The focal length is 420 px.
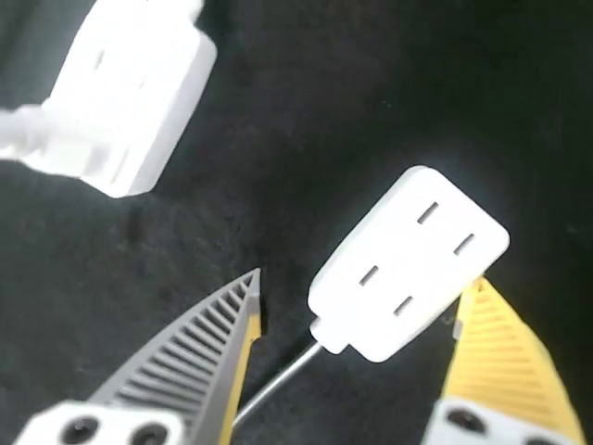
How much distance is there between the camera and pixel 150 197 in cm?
13.1

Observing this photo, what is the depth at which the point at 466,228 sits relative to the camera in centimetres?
10.9

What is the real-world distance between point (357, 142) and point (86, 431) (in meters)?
0.10

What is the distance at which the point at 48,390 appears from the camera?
14.4 cm

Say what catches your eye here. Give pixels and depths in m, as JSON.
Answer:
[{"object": "white outlet socket", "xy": [408, 263], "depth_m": 0.111}]

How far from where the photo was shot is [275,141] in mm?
126

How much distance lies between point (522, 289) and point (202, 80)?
0.369 feet

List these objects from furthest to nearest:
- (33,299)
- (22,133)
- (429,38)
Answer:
(33,299)
(429,38)
(22,133)

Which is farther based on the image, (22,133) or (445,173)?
(445,173)

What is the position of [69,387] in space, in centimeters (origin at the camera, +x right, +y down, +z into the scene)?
(-7.3, 5.8, 14.3)

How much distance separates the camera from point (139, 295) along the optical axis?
0.446ft

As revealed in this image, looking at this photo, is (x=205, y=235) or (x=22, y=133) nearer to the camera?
(x=22, y=133)

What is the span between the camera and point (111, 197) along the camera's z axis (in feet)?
0.43

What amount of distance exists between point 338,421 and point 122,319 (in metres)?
0.08

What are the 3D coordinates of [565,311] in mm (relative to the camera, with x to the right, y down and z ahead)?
(84, 29, 127)

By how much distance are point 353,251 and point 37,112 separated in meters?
0.08

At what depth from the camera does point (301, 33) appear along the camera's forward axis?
0.12 metres

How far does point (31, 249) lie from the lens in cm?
13.6
